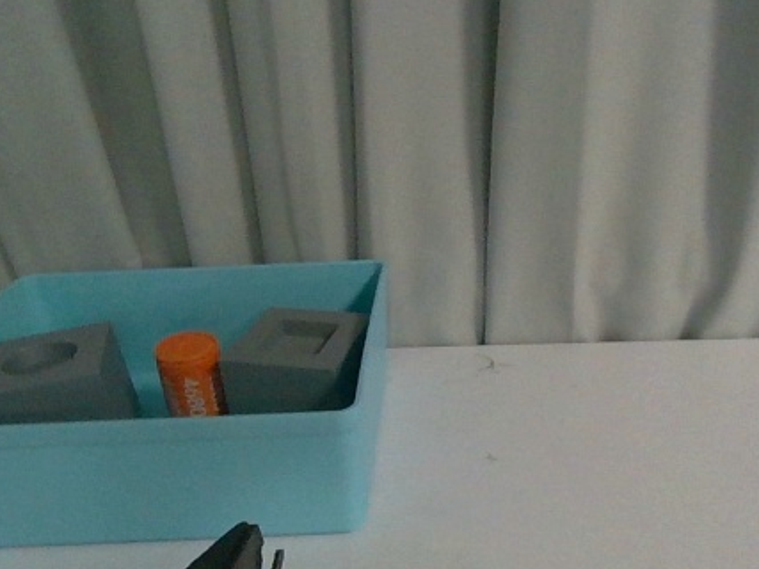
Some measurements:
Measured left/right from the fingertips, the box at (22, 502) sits 287 millimetres to the left.
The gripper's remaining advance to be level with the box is 264 millimetres.
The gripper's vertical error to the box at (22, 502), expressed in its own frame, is 224 millimetres down.
